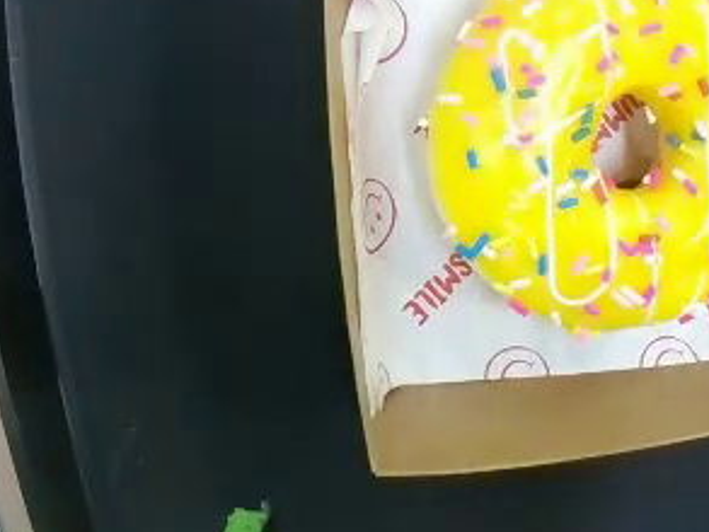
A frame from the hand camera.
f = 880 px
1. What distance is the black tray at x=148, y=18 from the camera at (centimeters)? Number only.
20.9
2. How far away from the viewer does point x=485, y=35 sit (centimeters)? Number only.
18.4
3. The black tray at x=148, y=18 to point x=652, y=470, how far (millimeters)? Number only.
191
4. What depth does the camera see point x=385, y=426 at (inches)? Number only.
8.6
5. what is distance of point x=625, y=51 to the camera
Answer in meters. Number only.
0.180
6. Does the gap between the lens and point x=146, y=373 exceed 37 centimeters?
No.
